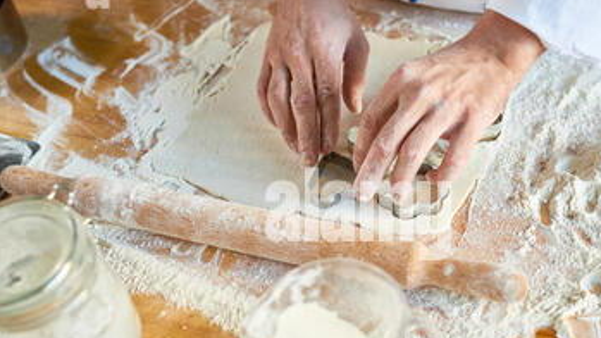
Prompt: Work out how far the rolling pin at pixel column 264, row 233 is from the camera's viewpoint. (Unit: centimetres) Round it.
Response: 67 centimetres

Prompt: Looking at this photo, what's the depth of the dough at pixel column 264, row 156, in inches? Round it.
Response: 30 inches

